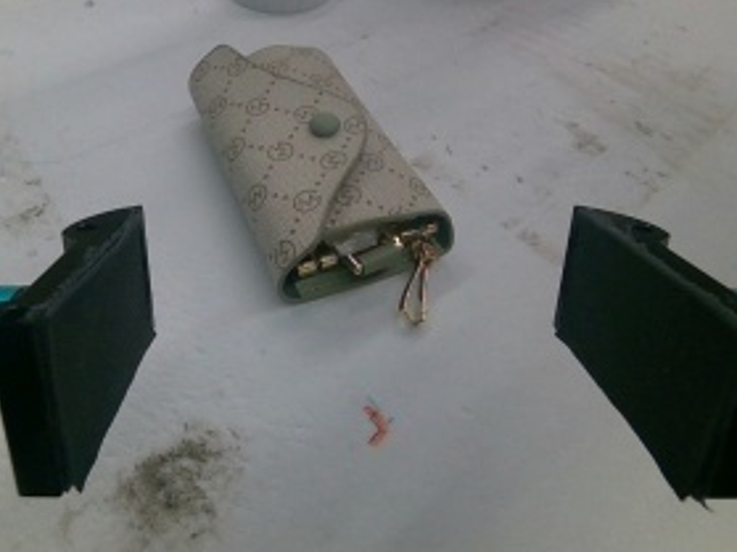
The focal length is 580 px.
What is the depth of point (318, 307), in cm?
18.2
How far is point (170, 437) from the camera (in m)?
0.152
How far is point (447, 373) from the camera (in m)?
0.168
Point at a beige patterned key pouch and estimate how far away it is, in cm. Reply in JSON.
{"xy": [347, 220], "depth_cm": 17.5}
